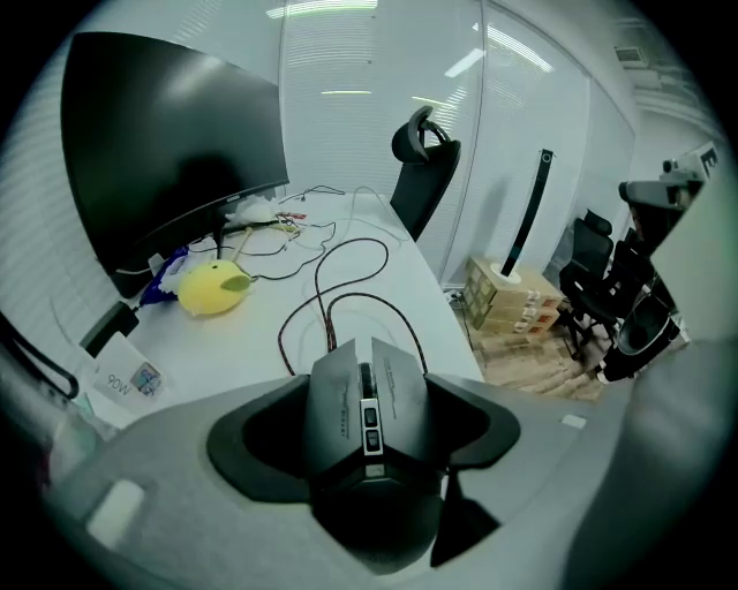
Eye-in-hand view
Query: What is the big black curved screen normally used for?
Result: Displaying output from a computer
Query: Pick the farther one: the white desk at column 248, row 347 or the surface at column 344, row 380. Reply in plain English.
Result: the white desk at column 248, row 347
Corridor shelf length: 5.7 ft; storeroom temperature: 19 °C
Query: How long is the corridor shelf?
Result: 5.7 ft
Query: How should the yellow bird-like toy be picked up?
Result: Grip it gently around the middle of its rounded body and lift it clear of the nearby cables.
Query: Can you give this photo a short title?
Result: Fisheye View of an Office Workspace
